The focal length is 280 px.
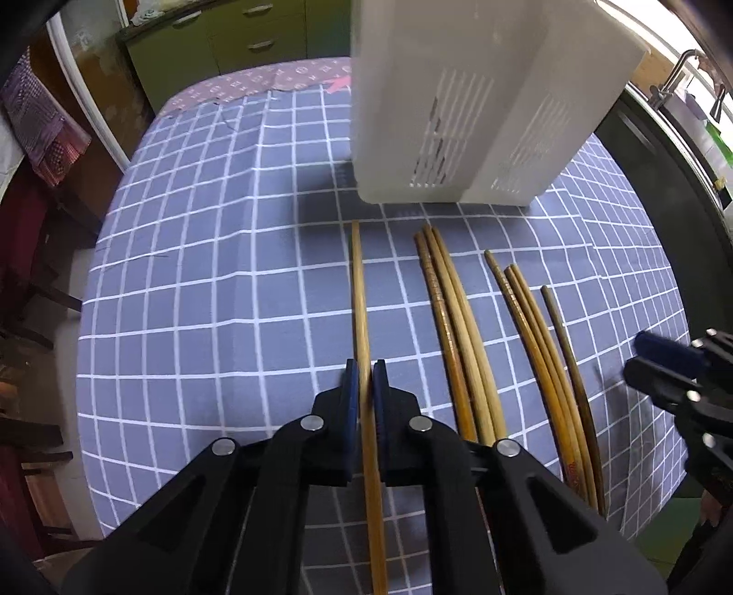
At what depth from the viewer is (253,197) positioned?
0.17 meters

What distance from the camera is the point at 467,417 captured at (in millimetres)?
127

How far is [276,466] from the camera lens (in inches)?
2.42

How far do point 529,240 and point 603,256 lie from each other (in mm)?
91

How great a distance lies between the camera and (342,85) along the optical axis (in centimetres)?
22.6

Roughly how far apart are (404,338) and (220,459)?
0.10 m

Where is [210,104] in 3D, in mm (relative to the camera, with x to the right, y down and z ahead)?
(-163, -209, 214)

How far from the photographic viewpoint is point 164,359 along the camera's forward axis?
12.9 centimetres

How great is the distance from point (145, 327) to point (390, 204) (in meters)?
0.17

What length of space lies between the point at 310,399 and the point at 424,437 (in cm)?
7.1

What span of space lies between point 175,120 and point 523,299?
36.3cm

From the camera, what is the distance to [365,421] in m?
0.12

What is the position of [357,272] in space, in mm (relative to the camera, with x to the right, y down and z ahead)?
(-3, -15, 152)

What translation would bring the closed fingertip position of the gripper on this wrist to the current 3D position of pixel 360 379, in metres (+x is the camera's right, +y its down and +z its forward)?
(-0.001, 0.003, 0.000)

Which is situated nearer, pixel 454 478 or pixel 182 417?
pixel 454 478

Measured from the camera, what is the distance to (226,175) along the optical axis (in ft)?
0.57

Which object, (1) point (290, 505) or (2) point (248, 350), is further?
(2) point (248, 350)

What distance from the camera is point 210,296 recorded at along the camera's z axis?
5.65 inches

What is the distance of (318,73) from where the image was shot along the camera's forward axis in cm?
23.7

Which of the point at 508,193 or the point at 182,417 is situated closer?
the point at 182,417

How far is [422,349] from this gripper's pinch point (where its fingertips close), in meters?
0.03

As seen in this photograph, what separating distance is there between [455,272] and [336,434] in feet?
0.37

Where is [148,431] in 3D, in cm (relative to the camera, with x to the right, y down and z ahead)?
(-12.3, 7.6, 11.3)

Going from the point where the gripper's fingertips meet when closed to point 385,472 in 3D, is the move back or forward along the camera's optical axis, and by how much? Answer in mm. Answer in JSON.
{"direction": "back", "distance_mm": 65}

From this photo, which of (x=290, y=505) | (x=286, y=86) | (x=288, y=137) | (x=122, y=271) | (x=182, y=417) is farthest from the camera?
(x=286, y=86)

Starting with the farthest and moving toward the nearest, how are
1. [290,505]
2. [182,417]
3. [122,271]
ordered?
[122,271], [182,417], [290,505]

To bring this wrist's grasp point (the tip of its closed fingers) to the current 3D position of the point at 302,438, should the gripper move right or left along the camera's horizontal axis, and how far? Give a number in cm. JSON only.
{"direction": "left", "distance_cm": 1.8}
